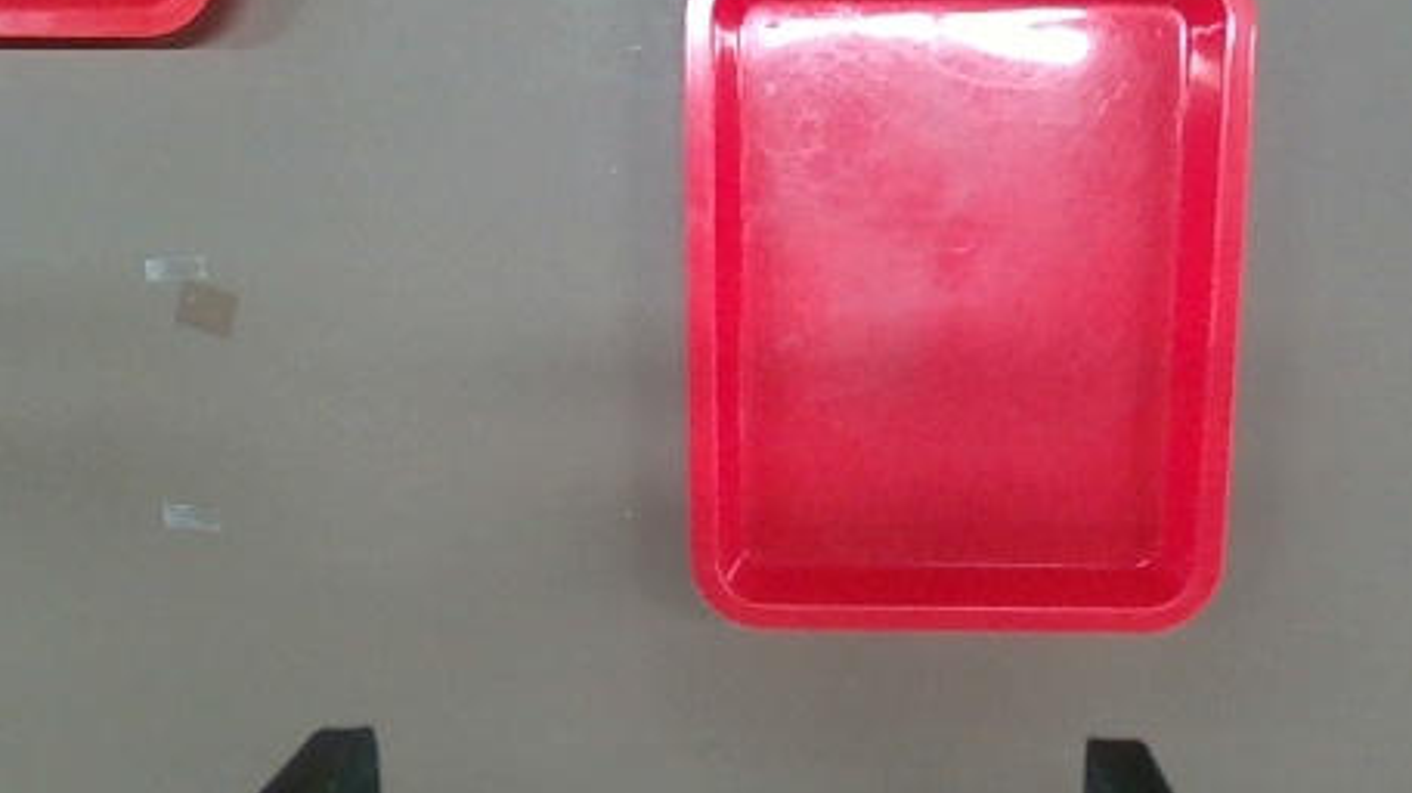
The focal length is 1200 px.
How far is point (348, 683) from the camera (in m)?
0.640
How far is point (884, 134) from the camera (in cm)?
58.6
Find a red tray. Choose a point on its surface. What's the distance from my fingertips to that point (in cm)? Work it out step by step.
Where the fingertips would meet: pixel (743, 763), depth: about 16.4 cm
Red tray: pixel (970, 153), depth: about 58.7 cm
Ahead = object depth - fingertip depth = 58.7 - 16.4 = 42.3 cm
Right of the fingertips: about 8.3 cm
Down from the fingertips: about -14.5 cm
Straight-line distance = sqrt(ahead^2 + right^2 + down^2) = sqrt(42.3^2 + 8.3^2 + (-14.5)^2) = 45.5 cm
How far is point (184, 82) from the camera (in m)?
0.588
